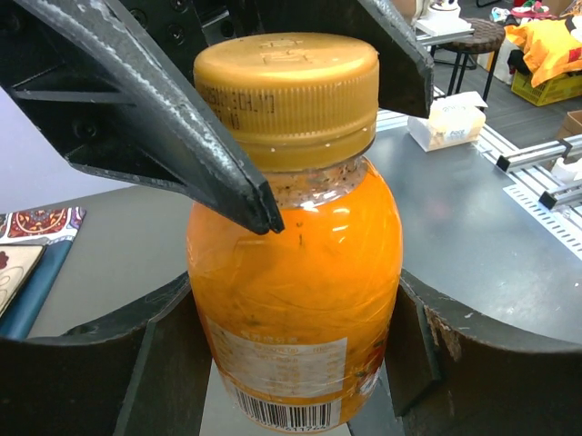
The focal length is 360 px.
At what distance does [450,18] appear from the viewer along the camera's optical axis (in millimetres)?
1279

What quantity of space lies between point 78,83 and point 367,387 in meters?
0.119

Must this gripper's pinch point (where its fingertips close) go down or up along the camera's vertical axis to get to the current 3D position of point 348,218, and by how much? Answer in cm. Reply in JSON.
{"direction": "up", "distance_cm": 1.9}

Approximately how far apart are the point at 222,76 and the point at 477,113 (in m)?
0.855

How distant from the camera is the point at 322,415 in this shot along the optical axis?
0.368ft

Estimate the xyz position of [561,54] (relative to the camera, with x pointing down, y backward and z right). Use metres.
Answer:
(-0.974, -2.080, 1.574)

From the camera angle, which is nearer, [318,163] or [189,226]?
[318,163]

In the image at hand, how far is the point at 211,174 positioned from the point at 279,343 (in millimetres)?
48

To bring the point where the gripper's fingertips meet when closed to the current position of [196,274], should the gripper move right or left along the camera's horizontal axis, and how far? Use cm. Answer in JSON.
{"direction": "left", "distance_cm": 2.6}

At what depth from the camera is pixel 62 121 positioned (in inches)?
3.82

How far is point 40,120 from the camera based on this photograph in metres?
0.094

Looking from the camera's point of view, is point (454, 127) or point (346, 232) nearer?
point (346, 232)

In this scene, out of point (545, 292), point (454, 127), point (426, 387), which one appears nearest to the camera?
point (426, 387)

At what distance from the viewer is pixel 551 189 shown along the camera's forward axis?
0.672m

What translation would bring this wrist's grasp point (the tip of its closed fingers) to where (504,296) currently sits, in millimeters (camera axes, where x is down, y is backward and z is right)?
(102, -398, 323)

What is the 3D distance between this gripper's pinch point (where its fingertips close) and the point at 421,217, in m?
0.572

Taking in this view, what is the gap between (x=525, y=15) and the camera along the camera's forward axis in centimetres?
248.7

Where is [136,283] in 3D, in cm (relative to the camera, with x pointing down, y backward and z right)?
(11.0, -59.5, -26.7)

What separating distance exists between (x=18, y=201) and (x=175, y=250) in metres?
0.400

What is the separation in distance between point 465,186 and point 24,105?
762 millimetres

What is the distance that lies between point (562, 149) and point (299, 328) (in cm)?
89.5

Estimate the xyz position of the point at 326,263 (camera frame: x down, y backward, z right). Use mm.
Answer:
(10, -79, 7)

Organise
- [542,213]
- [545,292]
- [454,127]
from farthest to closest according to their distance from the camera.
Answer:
[454,127]
[542,213]
[545,292]

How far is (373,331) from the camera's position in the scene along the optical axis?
3.73 inches

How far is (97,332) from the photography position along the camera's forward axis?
2.81 inches

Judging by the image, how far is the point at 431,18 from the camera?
50.63 inches

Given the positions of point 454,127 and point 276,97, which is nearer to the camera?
point 276,97
